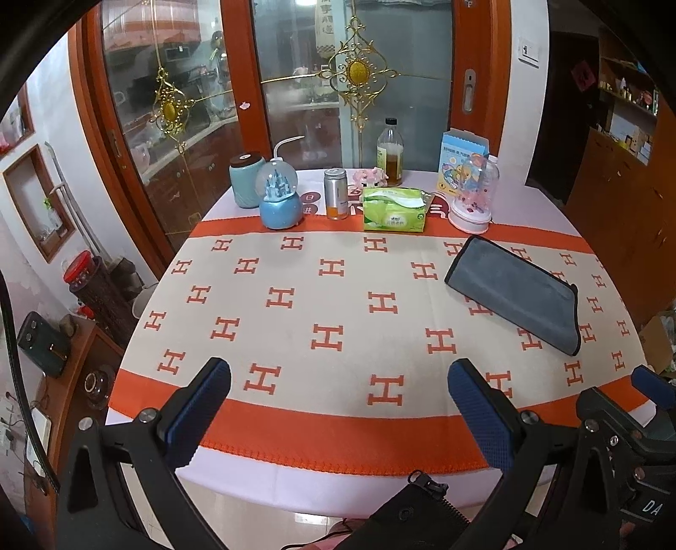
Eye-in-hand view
Q1. Find any table and give the pixel.
A1. (338, 432)

Q2. Give the pixel coordinates of a bottle.
A2. (389, 155)

Q3. Where in the image can you see the pink dome toy?
A3. (472, 194)

